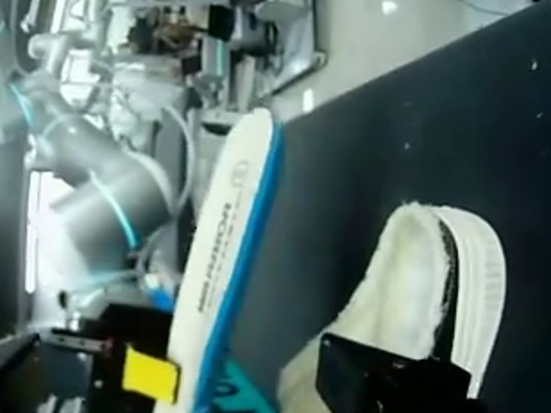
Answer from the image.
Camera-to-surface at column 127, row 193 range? 0.409m
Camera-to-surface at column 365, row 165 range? 0.333m
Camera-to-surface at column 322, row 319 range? 0.376m
